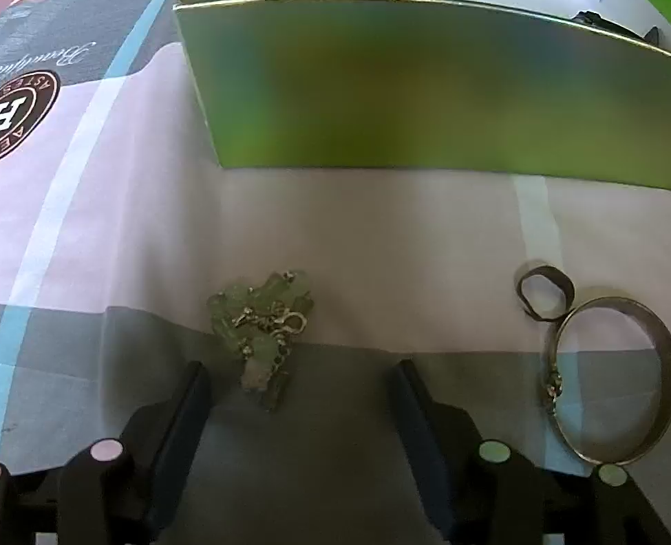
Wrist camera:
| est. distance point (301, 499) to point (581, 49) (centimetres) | 15.4 |
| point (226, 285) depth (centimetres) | 13.3 |
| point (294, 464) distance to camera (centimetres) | 10.9 |
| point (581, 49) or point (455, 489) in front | point (455, 489) |
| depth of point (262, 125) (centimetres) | 13.4 |
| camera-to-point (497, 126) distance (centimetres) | 13.3 |
